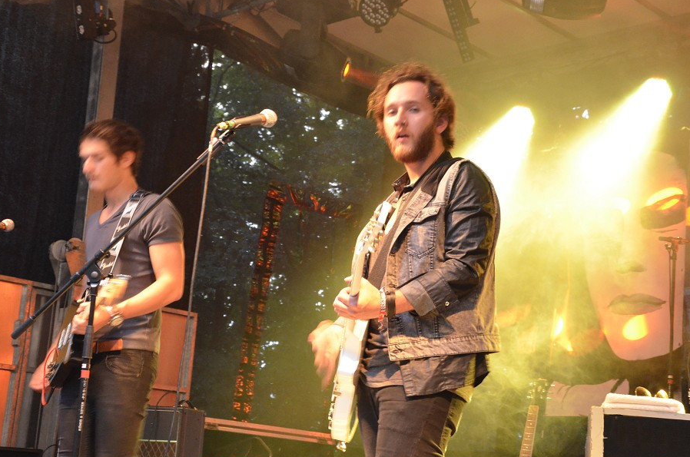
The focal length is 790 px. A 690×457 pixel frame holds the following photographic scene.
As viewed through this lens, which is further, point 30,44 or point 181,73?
point 181,73

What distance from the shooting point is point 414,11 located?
26.4 feet

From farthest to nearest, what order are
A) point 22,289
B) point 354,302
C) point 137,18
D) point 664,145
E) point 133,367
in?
point 664,145
point 137,18
point 22,289
point 133,367
point 354,302

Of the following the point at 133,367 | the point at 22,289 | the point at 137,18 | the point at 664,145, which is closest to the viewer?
the point at 133,367

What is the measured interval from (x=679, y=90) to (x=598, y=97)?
2.60 feet

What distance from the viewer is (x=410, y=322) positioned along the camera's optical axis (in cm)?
215

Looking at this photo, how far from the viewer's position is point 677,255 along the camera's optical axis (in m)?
7.63

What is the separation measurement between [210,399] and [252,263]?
170 cm

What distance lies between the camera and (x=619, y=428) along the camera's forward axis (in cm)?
283

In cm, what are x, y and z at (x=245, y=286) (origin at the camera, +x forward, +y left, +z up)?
(960, 121, -71)

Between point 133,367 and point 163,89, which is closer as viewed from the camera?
point 133,367

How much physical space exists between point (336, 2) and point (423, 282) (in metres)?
5.53

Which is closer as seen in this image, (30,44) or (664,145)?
(30,44)

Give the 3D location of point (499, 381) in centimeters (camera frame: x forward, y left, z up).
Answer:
(810, -158, -156)

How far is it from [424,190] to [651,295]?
6.13m

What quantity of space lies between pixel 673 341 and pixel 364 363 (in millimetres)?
6094

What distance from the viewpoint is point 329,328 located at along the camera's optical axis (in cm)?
247

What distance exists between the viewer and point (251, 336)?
747 centimetres

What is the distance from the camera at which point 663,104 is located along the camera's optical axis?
7.94 meters

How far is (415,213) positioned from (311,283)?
6356 mm

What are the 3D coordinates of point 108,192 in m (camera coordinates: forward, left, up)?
(3.26, 0.98, 0.15)

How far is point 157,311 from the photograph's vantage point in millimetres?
2971

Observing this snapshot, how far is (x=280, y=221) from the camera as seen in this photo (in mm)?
8231
